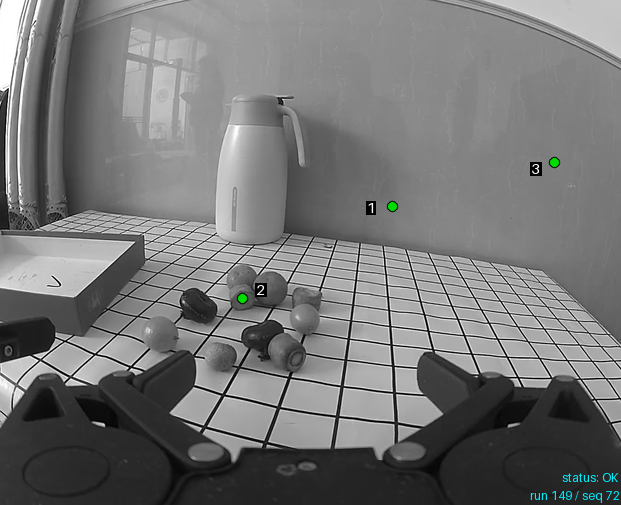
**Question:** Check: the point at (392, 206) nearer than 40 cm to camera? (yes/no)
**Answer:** no

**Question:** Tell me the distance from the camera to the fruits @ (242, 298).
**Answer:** 39.4 cm

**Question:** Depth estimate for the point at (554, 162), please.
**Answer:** 59.2 cm

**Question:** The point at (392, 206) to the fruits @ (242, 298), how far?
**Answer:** 41.2 cm

